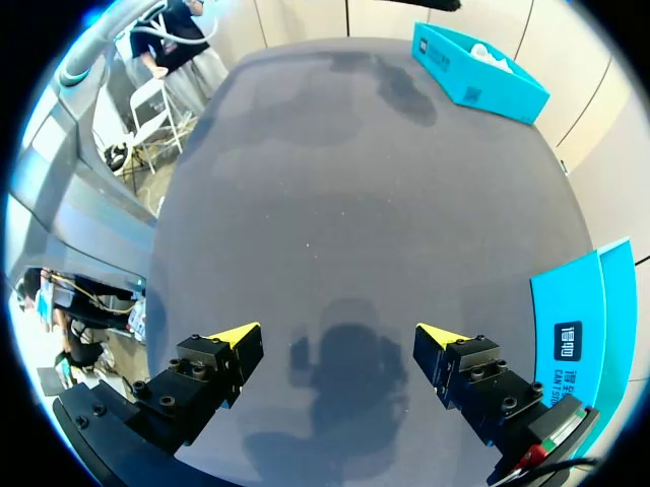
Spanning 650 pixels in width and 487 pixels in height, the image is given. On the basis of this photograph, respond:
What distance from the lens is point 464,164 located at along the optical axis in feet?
0.989

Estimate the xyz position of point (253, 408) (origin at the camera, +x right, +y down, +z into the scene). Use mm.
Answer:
(-112, 207, 205)

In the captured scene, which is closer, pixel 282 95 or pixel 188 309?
pixel 188 309

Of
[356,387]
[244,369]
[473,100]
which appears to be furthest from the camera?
[473,100]

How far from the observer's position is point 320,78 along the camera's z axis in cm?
40.9

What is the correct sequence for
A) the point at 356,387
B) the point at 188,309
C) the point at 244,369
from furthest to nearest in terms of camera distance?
the point at 188,309
the point at 356,387
the point at 244,369

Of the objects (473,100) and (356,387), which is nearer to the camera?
(356,387)

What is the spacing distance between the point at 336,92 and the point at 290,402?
563 millimetres

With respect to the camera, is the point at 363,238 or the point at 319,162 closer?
the point at 363,238

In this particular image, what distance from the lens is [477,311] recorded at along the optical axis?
22.9cm

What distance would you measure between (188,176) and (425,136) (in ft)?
1.506

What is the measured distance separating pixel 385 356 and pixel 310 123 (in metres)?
0.396

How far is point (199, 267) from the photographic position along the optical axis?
0.269 m

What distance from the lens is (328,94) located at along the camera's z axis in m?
0.378

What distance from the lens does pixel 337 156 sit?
0.314m

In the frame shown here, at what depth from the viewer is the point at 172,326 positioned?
24.1 centimetres

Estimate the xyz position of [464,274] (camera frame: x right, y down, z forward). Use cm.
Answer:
(16.5, 3.2, 24.6)

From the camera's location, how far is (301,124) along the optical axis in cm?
34.7

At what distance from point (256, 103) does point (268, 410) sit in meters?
0.586

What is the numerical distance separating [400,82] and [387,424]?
66.4 centimetres

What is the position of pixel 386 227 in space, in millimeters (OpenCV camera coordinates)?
(61, -29, 272)

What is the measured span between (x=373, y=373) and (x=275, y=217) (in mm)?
239

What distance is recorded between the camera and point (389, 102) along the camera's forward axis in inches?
14.15
